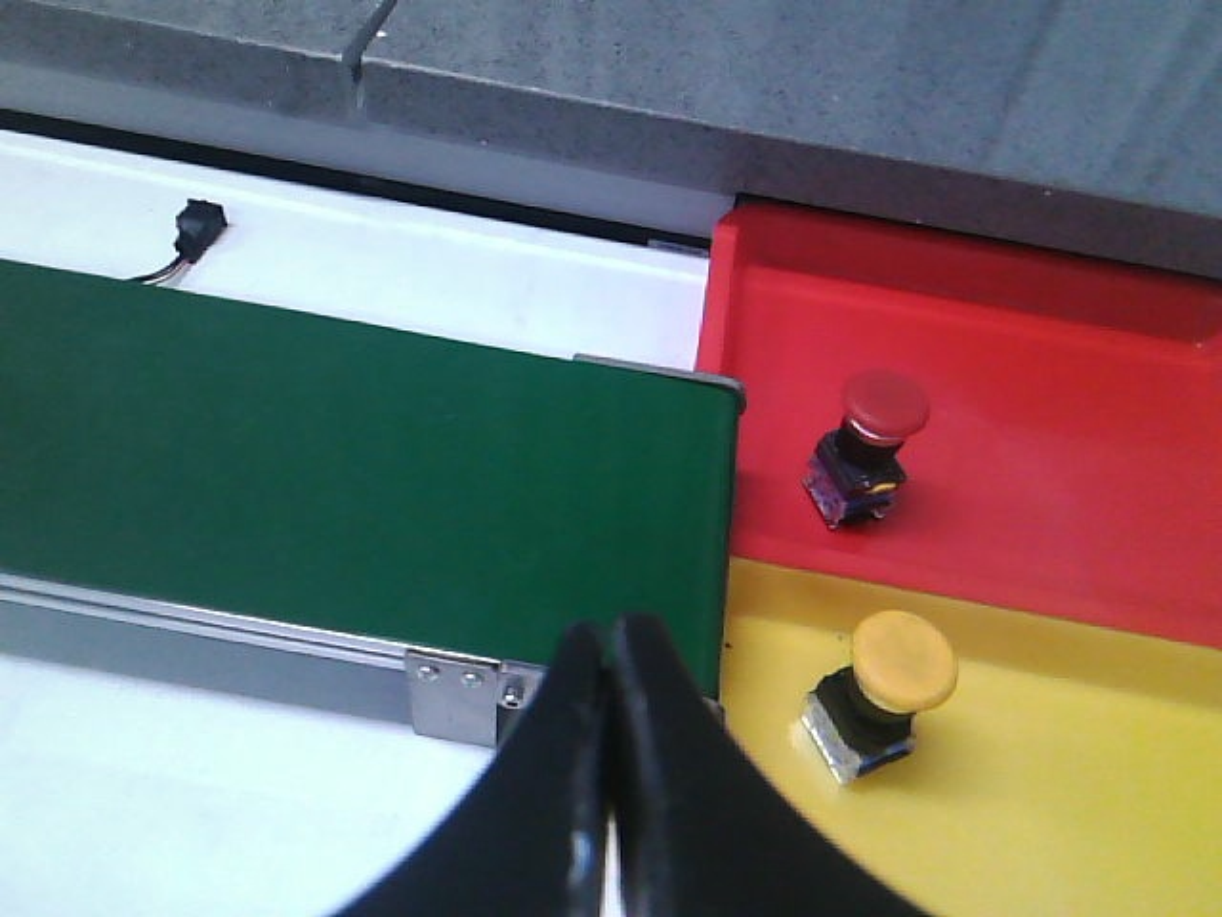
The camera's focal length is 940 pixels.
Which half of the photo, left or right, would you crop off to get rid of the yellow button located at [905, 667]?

Right

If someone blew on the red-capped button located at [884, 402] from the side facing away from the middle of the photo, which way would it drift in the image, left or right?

Left

